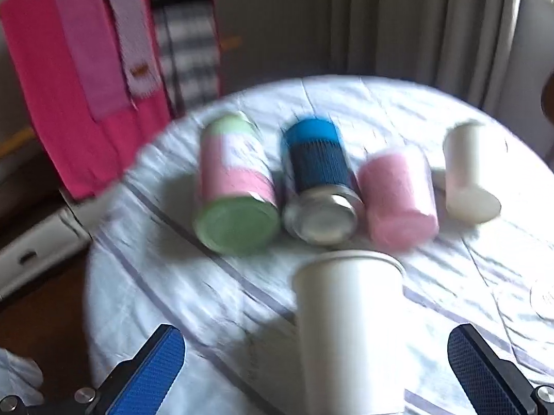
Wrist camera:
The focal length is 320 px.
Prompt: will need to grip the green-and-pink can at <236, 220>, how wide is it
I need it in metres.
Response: 0.060 m

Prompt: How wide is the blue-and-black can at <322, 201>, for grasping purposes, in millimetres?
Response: 56 mm

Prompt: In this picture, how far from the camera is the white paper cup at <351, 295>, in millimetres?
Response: 166 mm

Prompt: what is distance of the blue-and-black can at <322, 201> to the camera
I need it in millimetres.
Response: 232 mm

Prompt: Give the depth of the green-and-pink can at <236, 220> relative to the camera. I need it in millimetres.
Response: 234 mm

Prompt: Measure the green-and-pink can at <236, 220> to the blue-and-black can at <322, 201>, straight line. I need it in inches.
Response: 2.6 in

